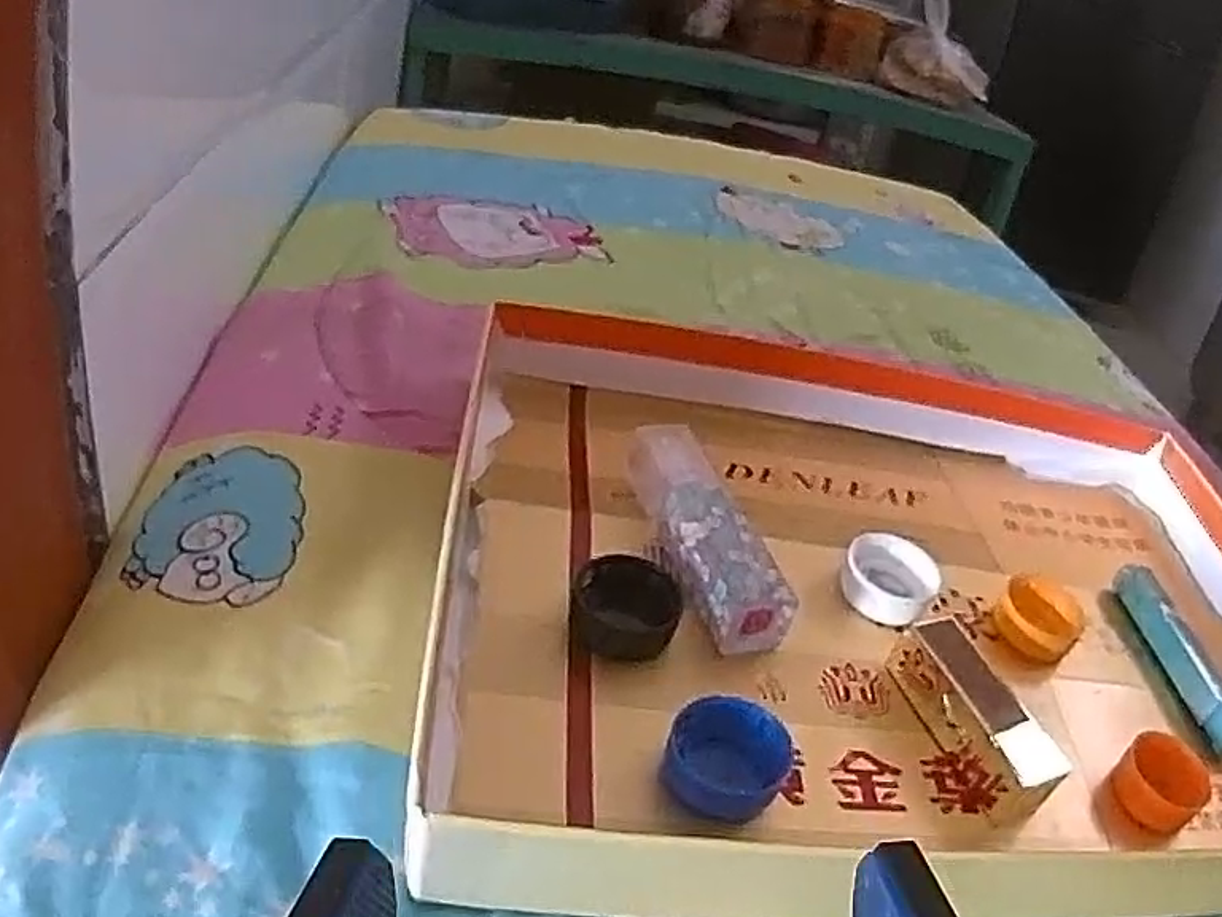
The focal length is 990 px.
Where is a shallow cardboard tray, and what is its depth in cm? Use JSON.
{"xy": [810, 860], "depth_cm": 19.0}
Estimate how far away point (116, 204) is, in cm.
24.0
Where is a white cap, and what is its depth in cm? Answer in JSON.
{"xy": [893, 577], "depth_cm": 30.4}
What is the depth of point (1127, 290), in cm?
231.5
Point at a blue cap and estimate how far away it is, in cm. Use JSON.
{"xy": [726, 760], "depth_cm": 23.2}
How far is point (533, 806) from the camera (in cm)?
22.3
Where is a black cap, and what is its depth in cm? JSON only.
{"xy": [627, 608], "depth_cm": 26.8}
